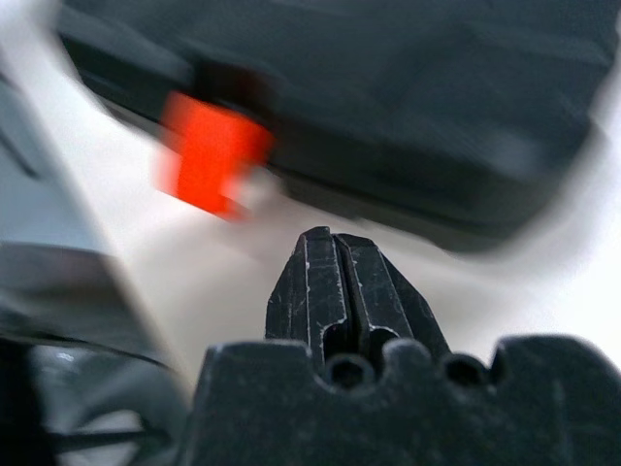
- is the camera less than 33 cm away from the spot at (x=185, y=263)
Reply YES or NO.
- YES.
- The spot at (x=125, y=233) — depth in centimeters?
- Roughly 18.1 cm.
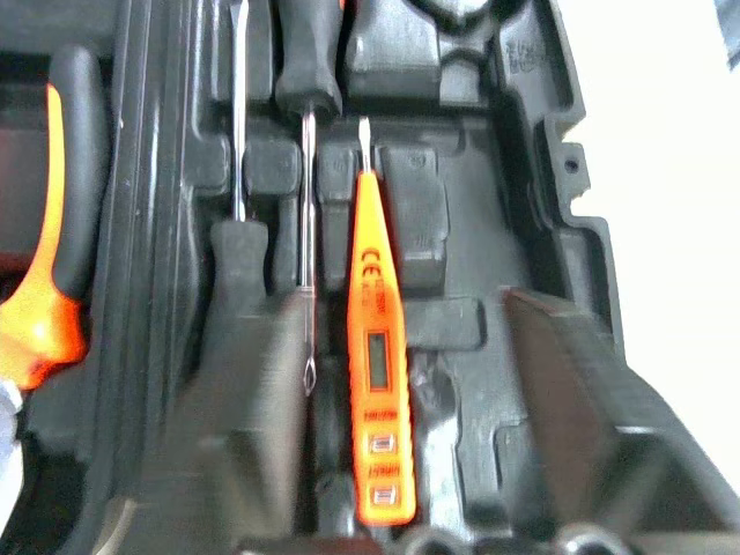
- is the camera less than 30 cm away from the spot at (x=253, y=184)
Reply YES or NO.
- YES.
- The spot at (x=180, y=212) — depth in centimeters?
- Roughly 13.3 cm.
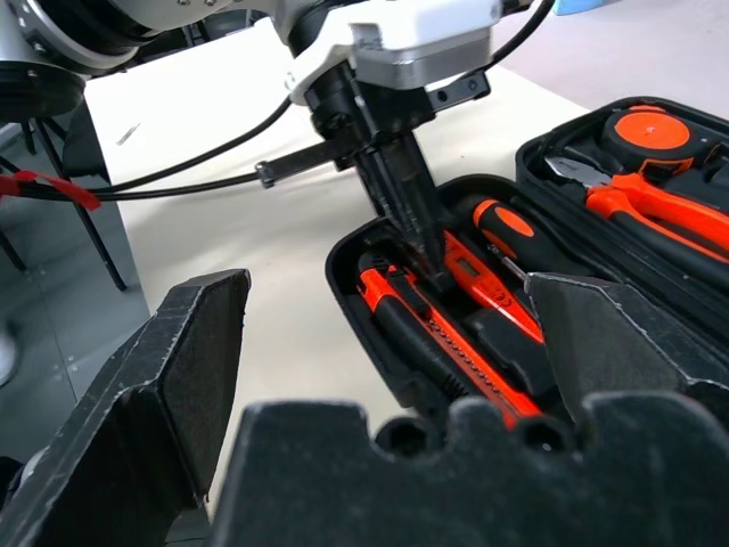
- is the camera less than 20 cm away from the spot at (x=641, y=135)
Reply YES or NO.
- NO.
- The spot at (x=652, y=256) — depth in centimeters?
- Roughly 22.6 cm.
